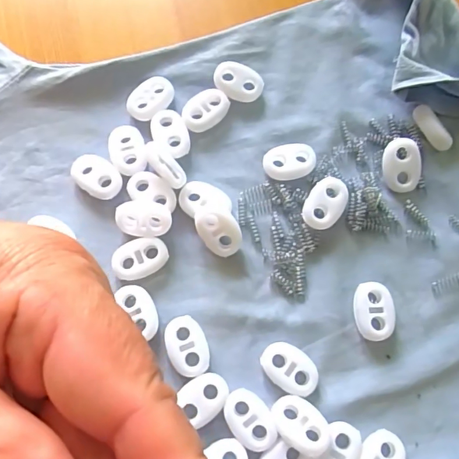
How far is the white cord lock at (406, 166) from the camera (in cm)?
19.3
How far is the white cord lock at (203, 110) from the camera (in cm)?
20.0
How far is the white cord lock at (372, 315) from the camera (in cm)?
17.9
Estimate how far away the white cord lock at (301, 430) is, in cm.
16.3
